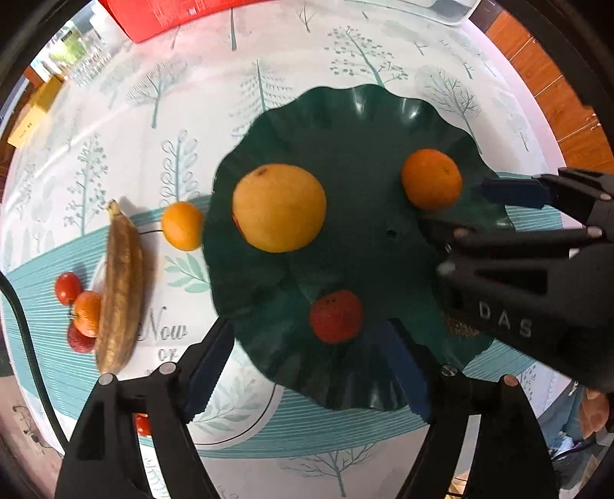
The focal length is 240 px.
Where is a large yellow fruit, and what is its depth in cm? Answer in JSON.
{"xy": [278, 201], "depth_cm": 12.3}
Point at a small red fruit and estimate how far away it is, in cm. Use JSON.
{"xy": [335, 318], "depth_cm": 15.0}
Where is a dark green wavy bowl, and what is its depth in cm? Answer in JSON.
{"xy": [355, 137], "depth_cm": 17.0}
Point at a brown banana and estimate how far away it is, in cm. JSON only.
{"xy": [122, 295], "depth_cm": 14.3}
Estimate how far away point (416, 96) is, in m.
0.189
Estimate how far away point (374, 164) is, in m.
0.172
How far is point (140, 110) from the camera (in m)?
0.177
